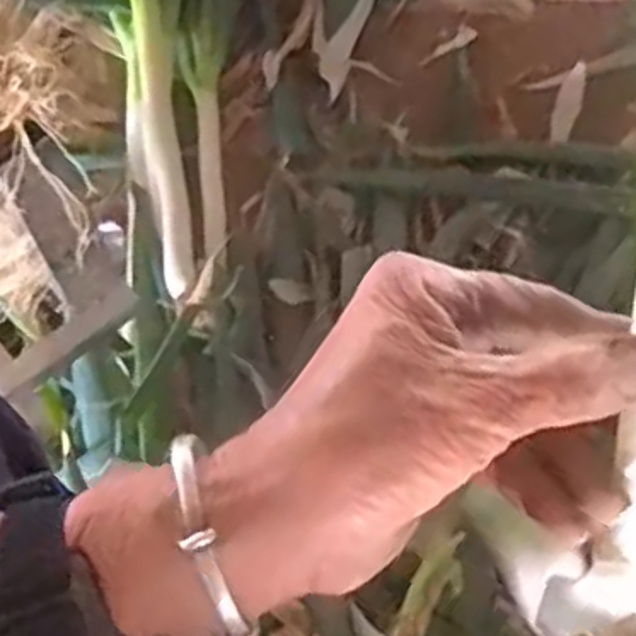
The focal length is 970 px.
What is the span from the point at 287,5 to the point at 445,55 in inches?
6.52

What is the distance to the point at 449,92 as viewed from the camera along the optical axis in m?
0.943

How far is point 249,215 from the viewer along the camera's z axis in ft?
2.855

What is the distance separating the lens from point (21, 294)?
0.650 meters

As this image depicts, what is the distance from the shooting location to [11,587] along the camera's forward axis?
0.261 meters

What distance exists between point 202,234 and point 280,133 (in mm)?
140

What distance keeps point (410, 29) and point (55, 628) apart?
824 mm

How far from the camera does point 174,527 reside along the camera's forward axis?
25.9cm

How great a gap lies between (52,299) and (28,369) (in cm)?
5.9

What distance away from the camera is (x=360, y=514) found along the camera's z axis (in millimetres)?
259

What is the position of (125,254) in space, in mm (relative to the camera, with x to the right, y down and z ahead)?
(-169, -55, 855)

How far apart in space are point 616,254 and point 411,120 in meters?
0.227

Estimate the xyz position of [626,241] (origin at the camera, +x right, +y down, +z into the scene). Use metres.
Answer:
(0.271, -0.067, 0.863)

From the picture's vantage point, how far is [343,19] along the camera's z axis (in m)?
0.980

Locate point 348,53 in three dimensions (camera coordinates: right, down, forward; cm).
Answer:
(3.0, -25.9, 96.5)

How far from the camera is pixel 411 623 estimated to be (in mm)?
504

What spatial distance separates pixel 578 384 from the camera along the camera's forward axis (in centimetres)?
26.3
